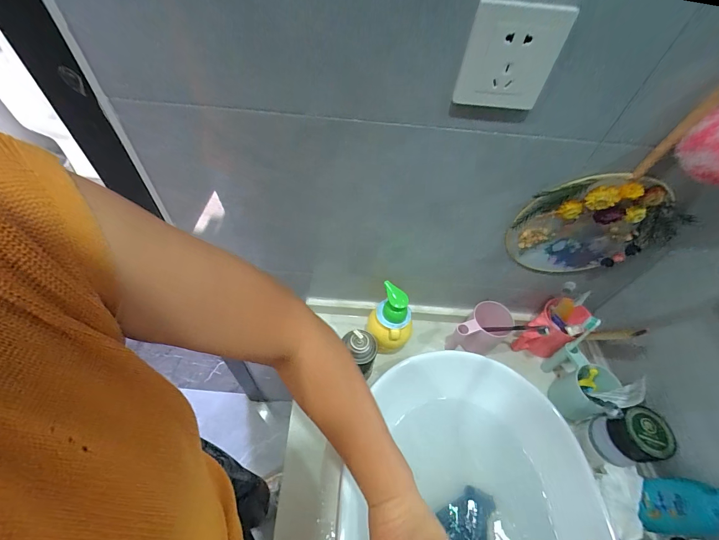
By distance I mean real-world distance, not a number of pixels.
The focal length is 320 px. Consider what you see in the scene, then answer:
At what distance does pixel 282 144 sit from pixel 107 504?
0.362 metres

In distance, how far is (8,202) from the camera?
142 millimetres

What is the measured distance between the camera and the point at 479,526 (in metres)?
0.546

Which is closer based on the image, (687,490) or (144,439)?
(144,439)

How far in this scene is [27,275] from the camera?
0.147 metres

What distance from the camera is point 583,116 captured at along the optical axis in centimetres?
36.5

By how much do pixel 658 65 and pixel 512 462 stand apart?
23.34 inches

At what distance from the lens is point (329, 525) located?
0.489m

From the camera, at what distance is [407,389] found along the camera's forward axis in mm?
610

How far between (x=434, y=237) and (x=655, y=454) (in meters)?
0.460

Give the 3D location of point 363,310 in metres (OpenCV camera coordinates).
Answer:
(0.009, 0.086, 0.689)

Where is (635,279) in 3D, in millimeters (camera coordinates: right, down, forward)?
(485, 17, 571)

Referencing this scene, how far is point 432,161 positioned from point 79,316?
1.337 feet

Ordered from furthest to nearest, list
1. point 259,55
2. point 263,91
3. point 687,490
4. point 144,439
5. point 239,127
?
point 687,490, point 239,127, point 263,91, point 259,55, point 144,439

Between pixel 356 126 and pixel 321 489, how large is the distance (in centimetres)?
53.8

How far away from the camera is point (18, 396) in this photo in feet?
0.475

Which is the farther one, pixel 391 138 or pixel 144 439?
pixel 391 138

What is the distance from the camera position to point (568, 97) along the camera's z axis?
348 mm

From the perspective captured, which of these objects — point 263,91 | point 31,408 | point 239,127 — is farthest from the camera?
point 239,127

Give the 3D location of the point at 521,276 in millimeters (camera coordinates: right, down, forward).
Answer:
(303, 13, 607)

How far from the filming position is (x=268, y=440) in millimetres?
1236

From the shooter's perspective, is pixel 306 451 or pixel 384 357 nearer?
pixel 306 451

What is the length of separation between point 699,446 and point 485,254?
0.418 metres
